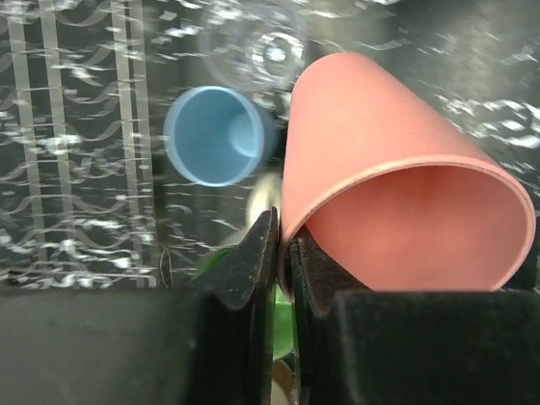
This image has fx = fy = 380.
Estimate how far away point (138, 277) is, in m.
0.45
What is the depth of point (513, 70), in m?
0.34
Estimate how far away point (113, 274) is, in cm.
45.7
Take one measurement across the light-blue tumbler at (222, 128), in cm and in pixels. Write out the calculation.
Real size: about 8.2 cm
Endpoints: (179, 172), (250, 101)
Apparent size = sqrt((250 - 179)^2 + (172 - 101)^2) = 100 px
